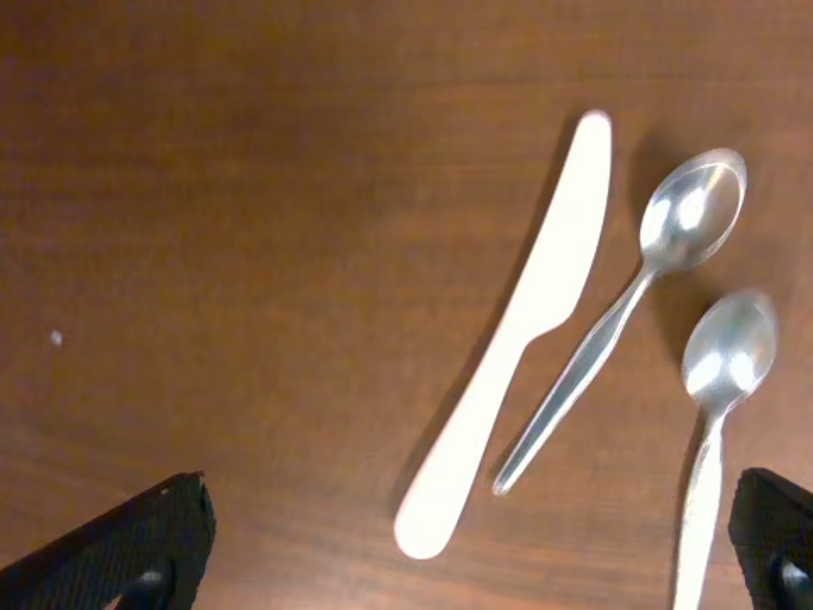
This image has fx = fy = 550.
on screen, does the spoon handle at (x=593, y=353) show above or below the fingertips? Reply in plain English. The spoon handle at (x=593, y=353) appears above the fingertips in the image.
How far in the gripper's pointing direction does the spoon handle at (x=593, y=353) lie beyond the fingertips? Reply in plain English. I'd say 104mm.
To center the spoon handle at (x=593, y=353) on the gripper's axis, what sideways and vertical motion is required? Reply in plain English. In gripper coordinates, pointing the fingers straight at the spoon handle at (x=593, y=353) calls for a shift of 44mm to the right and 33mm down.
